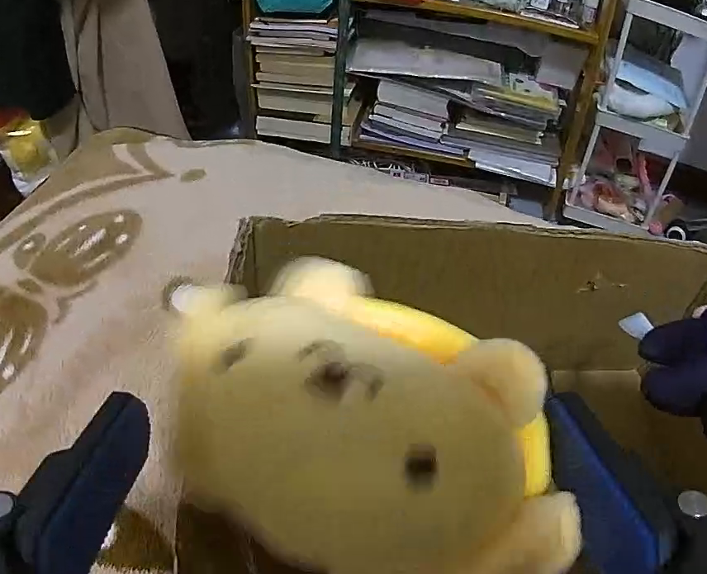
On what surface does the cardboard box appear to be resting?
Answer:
A beige and brown patterned blanket.
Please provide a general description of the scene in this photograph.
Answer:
A plush toy with rounded ears and dark eyes is seen between two gripper jaws, in front of an open container. A patterned covering extends behind it. In the background, there are shelves filled with books and papers, along with a small rack holding assorted items.
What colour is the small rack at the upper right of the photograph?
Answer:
The rack is white.
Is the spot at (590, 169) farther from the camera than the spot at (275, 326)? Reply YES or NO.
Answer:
YES
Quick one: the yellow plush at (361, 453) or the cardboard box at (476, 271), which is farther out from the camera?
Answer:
The cardboard box
